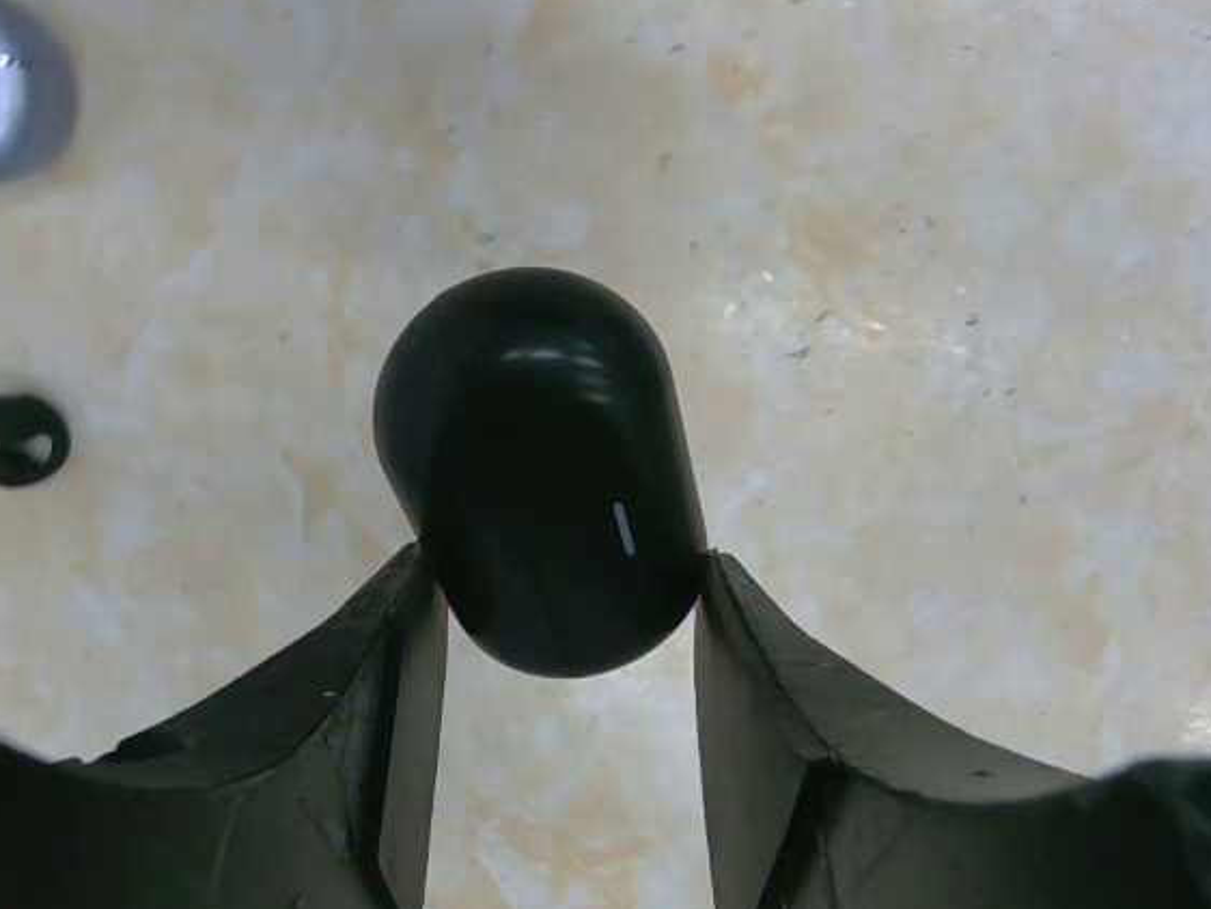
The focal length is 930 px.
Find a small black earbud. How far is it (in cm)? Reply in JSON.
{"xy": [16, 418], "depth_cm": 25.1}
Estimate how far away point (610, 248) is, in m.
0.244
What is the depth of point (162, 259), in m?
0.249
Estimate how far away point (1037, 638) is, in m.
0.267
